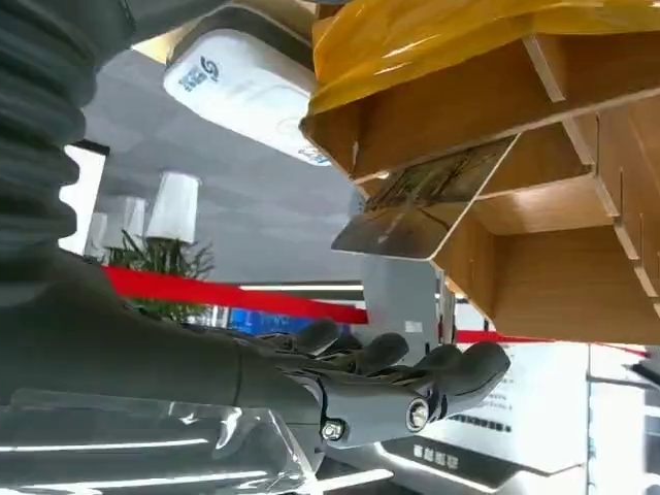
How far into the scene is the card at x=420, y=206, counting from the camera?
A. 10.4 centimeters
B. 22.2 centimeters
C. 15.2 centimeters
C.

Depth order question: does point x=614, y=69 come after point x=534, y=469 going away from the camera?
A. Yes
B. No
B.

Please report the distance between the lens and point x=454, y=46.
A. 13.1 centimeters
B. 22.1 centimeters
A.

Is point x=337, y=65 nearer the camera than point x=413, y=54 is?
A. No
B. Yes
A.

